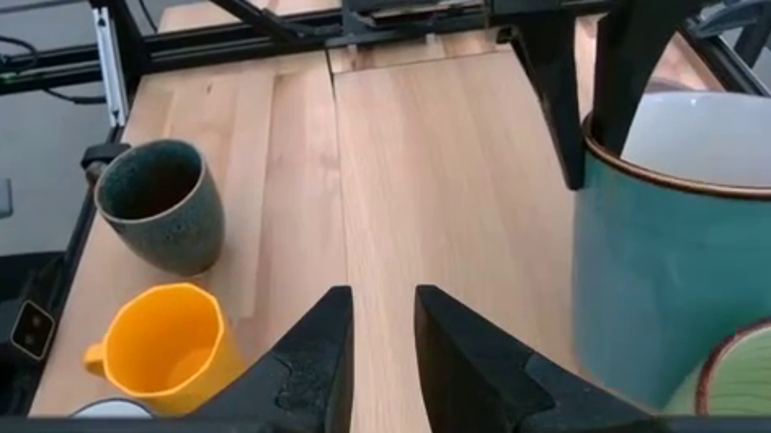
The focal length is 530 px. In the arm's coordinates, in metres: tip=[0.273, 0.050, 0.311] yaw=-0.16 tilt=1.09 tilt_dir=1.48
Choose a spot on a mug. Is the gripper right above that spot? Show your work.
Mug: pixel (719, 216)
Where the gripper would land: below the image
Gap right in the image: about 0.109 m
Gap up in the image: about 0.055 m
Image right, in the arm's axes = (cos(yaw), sin(yaw)) = (cos(-0.16), sin(-0.16)) = (0.987, -0.159)
Image up, in the arm's axes = (-sin(yaw), cos(yaw)) = (0.159, 0.987)
Move = gap right * image right + gap up * image up = 0.109 * (0.987, -0.159) + 0.055 * (0.159, 0.987) = (0.116, 0.037) m
Goal = tip + move = (0.273, 0.050) + (0.116, 0.037) = (0.389, 0.087) m
Length of the move = sqrt(0.116^2 + 0.037^2) = 0.122 m
Lined up (within 0.02 m)? 0.122 >= 0.02, so no
